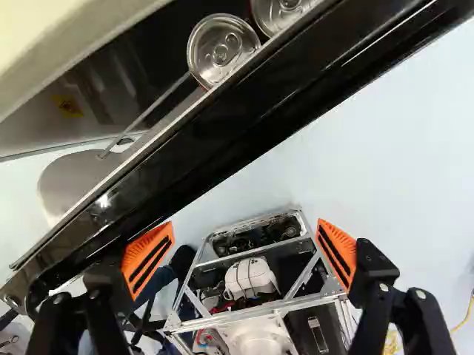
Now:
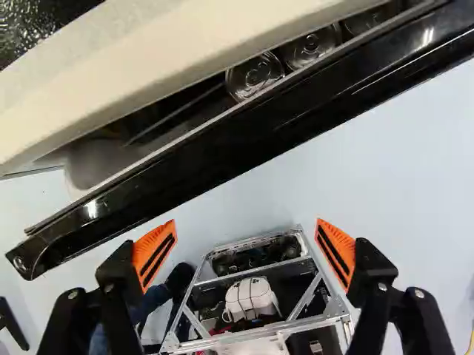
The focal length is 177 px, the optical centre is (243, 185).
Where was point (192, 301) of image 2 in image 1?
[194, 281]
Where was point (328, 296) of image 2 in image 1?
[326, 275]
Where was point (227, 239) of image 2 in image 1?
[227, 221]
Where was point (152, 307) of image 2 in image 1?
[159, 287]
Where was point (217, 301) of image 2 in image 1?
[218, 280]
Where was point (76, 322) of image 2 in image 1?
on the gripper
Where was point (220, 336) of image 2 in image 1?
[220, 314]
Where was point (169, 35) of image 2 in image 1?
out of view
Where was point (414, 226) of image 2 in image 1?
[417, 202]
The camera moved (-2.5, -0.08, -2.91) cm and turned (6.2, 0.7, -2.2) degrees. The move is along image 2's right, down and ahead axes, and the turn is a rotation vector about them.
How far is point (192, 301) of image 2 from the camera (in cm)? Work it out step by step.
Match in image 1: (194, 281)
Lens distortion: small
With the camera's turn undone = (194, 281) rotated by (-6.2, -0.7, 2.2) degrees = (184, 306)
Parallax in x = 184 − 192 = -8 px, too small to triangulate
Estimated depth ≈ 72.8 cm
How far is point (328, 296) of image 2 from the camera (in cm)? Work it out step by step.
Match in image 1: (326, 275)
Lens distortion: small
With the camera's turn undone = (326, 275) rotated by (-6.2, -0.7, 2.2) degrees = (325, 303)
Parallax in y = 303 − 296 = 7 px, too small to triangulate
Estimated depth ≈ 53.3 cm
